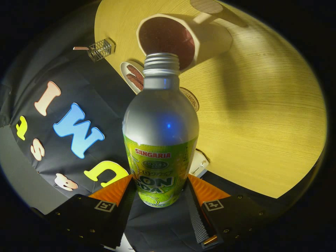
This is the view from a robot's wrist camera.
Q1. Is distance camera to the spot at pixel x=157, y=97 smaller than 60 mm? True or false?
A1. false

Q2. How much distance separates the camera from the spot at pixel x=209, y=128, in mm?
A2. Around 305 mm.

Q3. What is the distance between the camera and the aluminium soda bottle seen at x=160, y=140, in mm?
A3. About 71 mm from the camera.

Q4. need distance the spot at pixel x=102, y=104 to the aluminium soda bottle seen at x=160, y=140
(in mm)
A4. 709 mm

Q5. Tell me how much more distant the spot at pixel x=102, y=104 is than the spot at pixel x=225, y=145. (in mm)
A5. Looks like 320 mm.

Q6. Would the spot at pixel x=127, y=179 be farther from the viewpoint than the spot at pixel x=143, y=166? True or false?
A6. true

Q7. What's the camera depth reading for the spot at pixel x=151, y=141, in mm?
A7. Around 71 mm.

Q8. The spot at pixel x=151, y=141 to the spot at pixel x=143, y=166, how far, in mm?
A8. About 30 mm apart.

